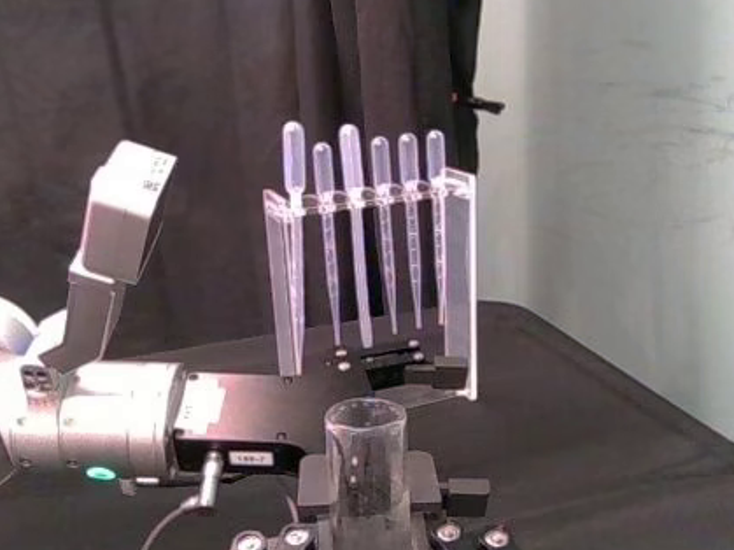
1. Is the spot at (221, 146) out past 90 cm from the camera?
Yes.
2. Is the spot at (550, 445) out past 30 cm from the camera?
Yes.
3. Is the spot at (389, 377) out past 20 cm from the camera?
Yes.
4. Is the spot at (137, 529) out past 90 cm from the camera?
No.
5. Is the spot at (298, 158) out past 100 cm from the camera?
No.
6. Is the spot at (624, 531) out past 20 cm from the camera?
Yes.
